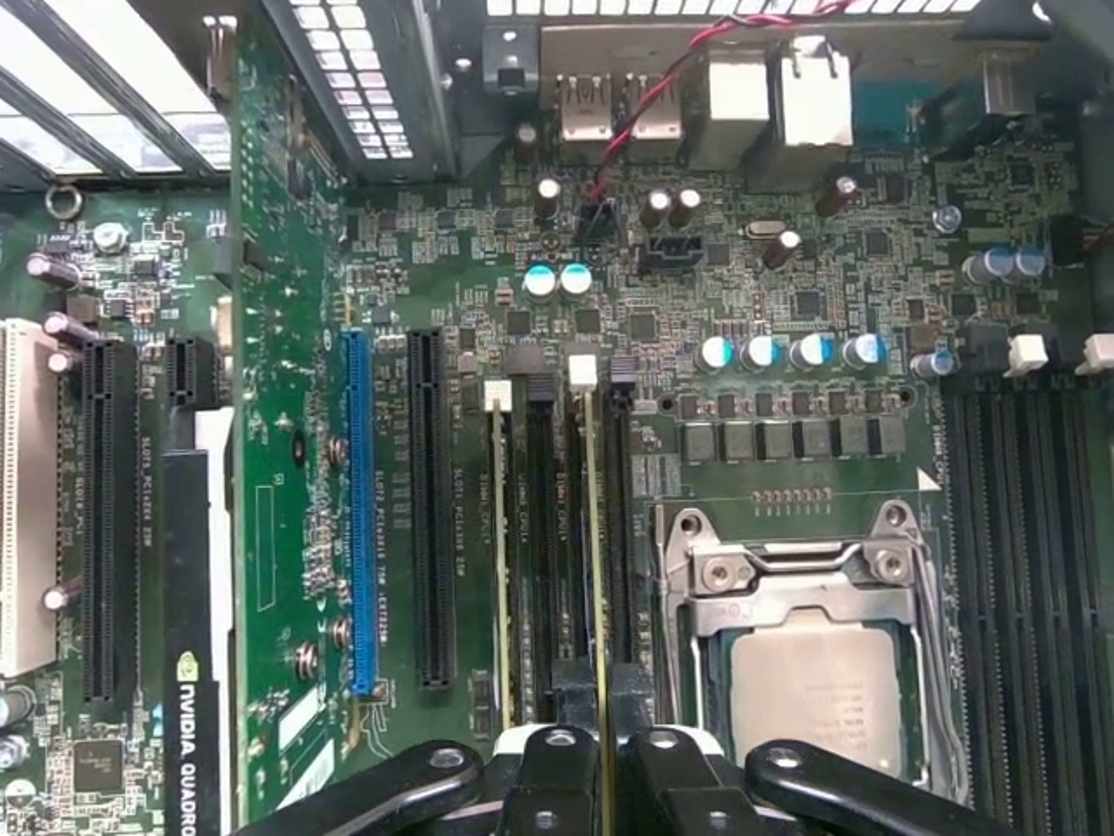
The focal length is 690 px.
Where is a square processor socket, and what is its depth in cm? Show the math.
Location: (813, 680)
Edges: (730, 693), (900, 693)
Size in the image = 900 - 730 = 170 px
True size ≈ 4.5 cm
Distance = focal length · true size / size in the image = 690 · 4.5 / 170 = 18.3 cm
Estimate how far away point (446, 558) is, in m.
0.18
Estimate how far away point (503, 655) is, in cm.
15.0
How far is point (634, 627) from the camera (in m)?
0.18
